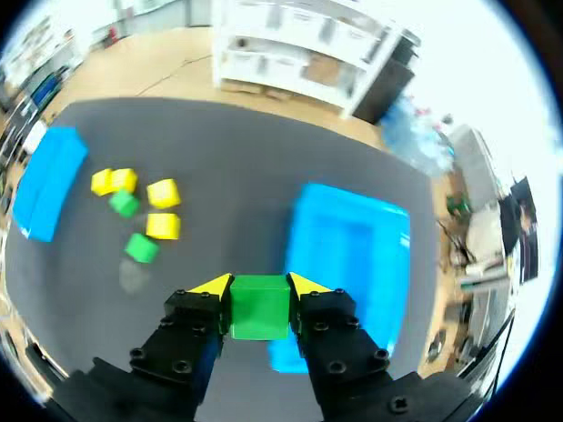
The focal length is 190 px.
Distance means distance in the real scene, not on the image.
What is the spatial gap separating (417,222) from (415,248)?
5.9cm

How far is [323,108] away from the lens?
1.386 m

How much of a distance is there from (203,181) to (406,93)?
174.1 centimetres

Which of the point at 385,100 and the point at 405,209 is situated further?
the point at 385,100

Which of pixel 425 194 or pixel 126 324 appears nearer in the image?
pixel 126 324

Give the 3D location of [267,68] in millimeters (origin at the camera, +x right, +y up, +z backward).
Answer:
(-79, 1016, -1097)

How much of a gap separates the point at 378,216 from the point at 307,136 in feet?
0.630

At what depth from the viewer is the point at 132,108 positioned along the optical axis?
0.951 feet

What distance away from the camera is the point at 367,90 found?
3.826 ft

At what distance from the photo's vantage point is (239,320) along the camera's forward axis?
10.3cm

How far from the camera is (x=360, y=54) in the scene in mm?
870

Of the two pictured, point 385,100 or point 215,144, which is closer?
point 215,144

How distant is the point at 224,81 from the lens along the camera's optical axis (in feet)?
4.129

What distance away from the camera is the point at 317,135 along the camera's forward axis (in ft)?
1.146

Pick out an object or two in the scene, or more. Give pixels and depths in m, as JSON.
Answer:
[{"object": "green cube", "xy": [259, 308], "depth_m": 0.106}]

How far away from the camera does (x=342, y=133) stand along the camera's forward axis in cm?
133.8

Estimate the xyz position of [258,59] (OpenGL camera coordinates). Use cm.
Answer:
(-14.1, 107.8, -105.0)

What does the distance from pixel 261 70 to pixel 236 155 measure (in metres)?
1.292
